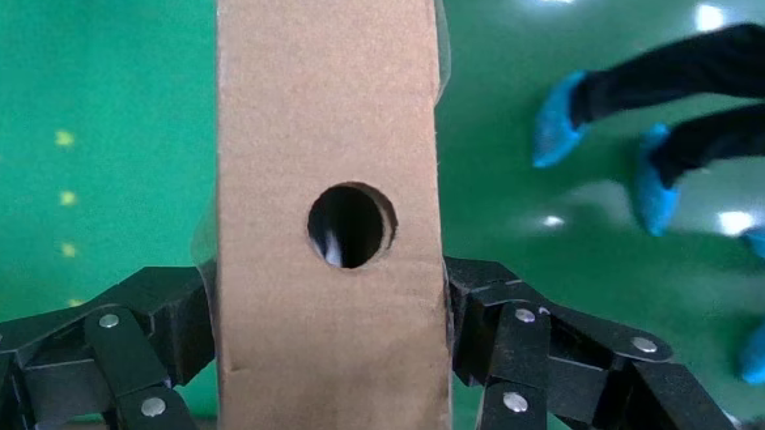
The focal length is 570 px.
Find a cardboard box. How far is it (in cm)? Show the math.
Pixel: (334, 365)
Edge pixels: (218, 199), (437, 193)
Apparent size = √((437 - 218)² + (199 - 193)²) = 219 px
Physical size ≈ 4.8 cm
Distance from the camera = focal length · physical size / apparent size = 570 · 4.8 / 219 = 12.5 cm
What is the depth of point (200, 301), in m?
0.128
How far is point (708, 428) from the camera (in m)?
0.087
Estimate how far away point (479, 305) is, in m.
0.121
